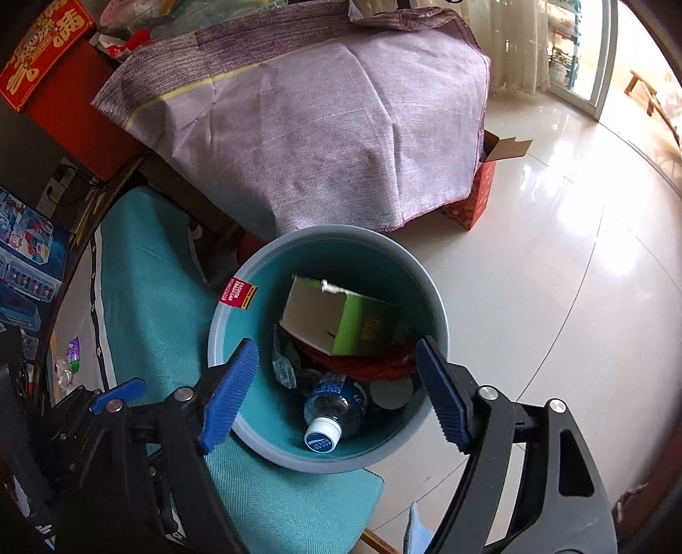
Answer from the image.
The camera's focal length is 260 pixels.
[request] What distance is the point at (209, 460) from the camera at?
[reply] The point at (209, 460) sits about 158 millimeters away.
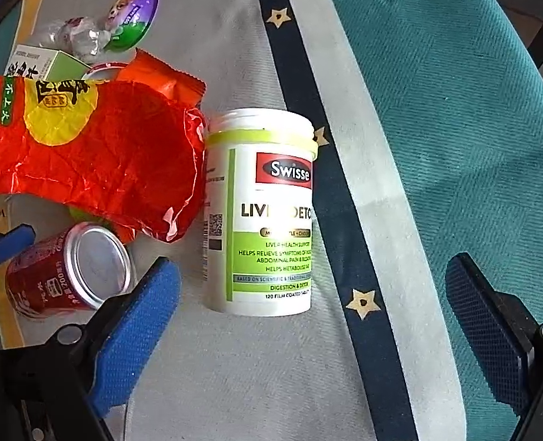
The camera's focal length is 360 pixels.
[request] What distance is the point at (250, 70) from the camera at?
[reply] The point at (250, 70) sits about 211 millimeters away.
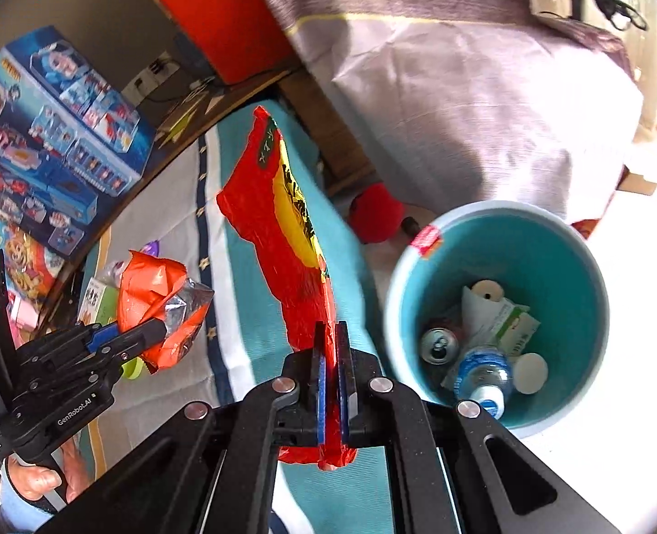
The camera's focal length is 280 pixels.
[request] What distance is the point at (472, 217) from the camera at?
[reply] The point at (472, 217) sits about 267 millimeters away.
